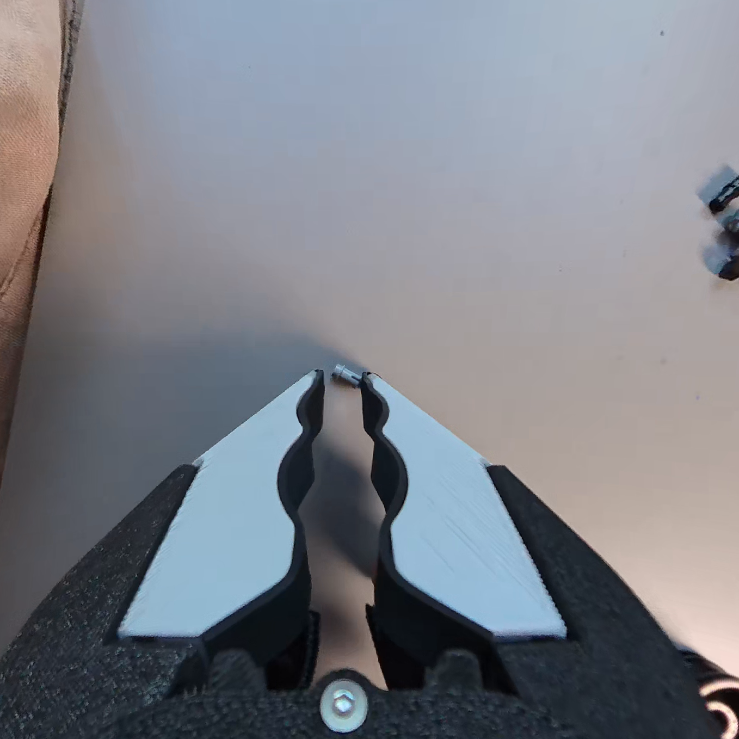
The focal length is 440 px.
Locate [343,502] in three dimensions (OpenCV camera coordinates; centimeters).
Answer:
(-0.9, 4.7, 14.7)

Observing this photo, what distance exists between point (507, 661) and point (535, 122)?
0.180m

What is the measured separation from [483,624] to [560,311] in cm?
12.7

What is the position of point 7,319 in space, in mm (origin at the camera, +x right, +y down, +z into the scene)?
(-126, -16, 150)

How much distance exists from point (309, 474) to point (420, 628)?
46mm

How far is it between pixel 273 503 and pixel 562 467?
0.111m

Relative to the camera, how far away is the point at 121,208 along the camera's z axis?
166 mm

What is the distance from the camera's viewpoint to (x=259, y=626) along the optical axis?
62mm

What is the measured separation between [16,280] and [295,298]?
0.317 ft

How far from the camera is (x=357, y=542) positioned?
14.4 centimetres

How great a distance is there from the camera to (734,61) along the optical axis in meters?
0.182

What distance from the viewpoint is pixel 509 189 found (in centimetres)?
17.1

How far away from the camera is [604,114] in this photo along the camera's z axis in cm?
17.7

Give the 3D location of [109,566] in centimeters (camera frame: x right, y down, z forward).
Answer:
(-4.3, 3.3, 6.7)

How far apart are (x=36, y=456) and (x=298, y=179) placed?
0.137 meters

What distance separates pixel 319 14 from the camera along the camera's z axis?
0.182m

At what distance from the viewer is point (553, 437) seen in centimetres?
15.3

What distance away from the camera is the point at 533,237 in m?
0.167
